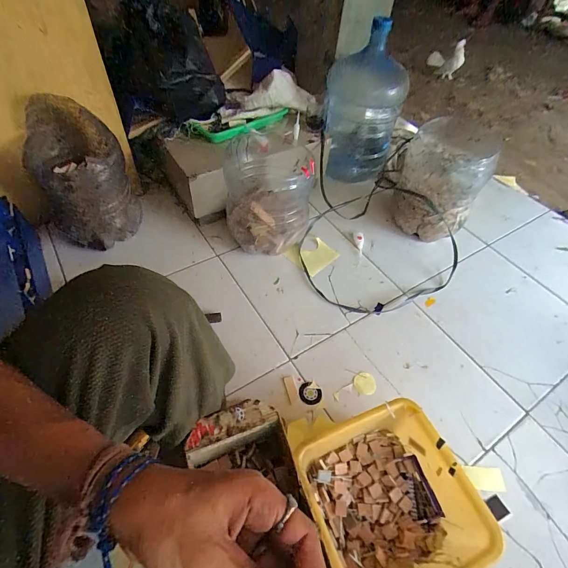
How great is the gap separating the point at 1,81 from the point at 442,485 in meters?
1.25

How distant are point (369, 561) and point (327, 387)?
31.7 centimetres

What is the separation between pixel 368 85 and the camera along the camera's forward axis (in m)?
1.07

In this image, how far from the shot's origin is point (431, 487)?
0.64 metres

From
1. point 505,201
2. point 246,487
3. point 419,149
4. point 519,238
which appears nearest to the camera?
point 246,487

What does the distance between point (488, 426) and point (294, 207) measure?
2.230 ft

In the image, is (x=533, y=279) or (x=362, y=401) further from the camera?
(x=533, y=279)

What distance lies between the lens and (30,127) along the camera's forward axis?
763mm

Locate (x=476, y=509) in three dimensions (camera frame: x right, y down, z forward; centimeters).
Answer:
(32.1, 37.5, 56.5)

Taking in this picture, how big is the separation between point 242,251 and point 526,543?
901 mm

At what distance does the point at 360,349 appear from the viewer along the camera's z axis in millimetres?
849

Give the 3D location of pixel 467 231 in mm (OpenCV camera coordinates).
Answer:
(597, -171, 1108)

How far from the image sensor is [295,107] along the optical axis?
3.446ft

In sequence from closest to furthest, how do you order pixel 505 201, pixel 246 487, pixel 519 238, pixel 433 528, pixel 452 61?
pixel 246 487 < pixel 433 528 < pixel 519 238 < pixel 505 201 < pixel 452 61

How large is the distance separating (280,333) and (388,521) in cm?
44.2

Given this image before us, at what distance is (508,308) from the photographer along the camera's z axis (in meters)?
0.94

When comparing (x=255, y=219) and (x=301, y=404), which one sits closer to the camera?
(x=301, y=404)

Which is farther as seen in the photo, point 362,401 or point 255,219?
point 255,219

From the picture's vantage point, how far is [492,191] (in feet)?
4.24

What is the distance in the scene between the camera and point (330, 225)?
1106 millimetres

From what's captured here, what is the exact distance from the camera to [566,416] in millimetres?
772

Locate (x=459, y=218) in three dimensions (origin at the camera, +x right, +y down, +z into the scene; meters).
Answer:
(0.518, -0.195, 1.005)

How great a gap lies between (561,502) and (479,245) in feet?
2.29
